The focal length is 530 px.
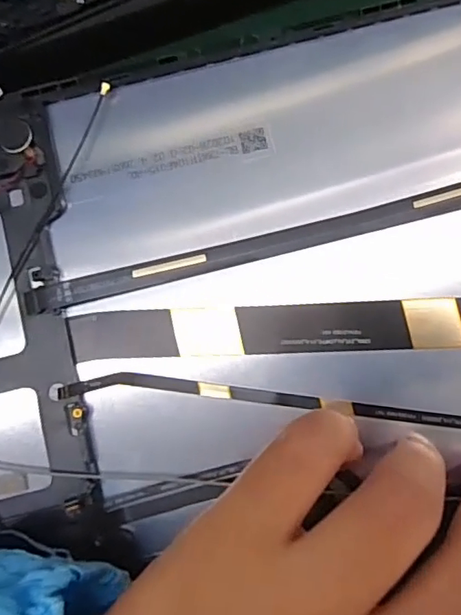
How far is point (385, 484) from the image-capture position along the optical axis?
0.104 m

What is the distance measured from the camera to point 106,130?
16.1 cm

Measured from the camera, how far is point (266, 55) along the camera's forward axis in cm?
15.4

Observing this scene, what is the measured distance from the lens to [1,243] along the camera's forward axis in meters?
0.165

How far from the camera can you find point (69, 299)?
6.19 inches

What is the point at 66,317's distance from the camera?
160 millimetres

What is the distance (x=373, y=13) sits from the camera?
147 millimetres

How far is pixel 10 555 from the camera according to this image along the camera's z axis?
13.7 centimetres

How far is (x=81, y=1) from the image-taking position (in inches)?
6.42
